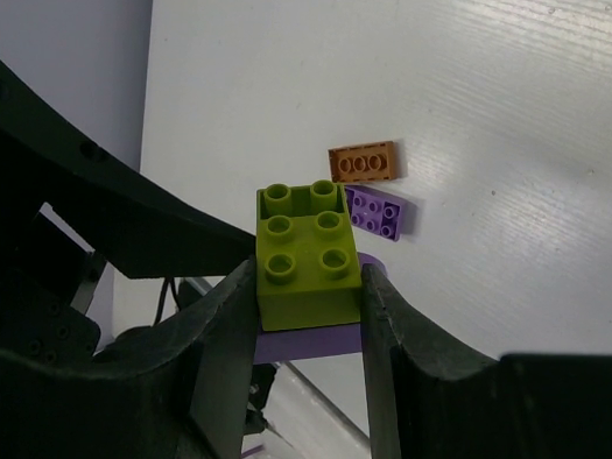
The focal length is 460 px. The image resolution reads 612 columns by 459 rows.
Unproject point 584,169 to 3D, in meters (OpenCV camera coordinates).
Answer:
(0.171, -0.037, 0.270)

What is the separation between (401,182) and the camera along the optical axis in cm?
36.6

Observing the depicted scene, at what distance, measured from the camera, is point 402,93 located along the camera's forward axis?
34.9 centimetres

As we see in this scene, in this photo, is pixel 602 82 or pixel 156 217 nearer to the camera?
pixel 156 217

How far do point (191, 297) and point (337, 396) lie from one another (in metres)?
0.243

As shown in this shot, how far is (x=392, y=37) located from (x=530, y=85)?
0.377 ft

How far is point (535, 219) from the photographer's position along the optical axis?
0.975 ft

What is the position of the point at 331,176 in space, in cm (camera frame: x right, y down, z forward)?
(2.3, -4.7, 40.4)

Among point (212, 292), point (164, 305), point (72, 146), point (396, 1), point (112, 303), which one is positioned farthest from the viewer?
point (112, 303)

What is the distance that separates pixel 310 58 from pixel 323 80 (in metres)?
0.025

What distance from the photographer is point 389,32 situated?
34.5cm

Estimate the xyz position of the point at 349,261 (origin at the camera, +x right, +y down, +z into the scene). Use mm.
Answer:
(13, 10, 137)

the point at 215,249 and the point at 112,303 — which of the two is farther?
the point at 112,303

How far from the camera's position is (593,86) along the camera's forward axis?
0.257m

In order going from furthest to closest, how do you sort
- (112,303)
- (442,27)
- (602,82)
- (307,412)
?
(112,303), (307,412), (442,27), (602,82)

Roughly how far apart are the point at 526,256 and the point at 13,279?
0.291 m

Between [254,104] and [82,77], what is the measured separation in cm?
29.2

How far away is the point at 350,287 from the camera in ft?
0.441

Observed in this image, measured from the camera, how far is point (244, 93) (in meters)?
0.484

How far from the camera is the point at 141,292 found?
0.750 meters

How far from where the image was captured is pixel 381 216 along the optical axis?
1.200ft

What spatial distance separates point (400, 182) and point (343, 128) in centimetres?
7.3

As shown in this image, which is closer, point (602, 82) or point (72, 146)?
point (72, 146)
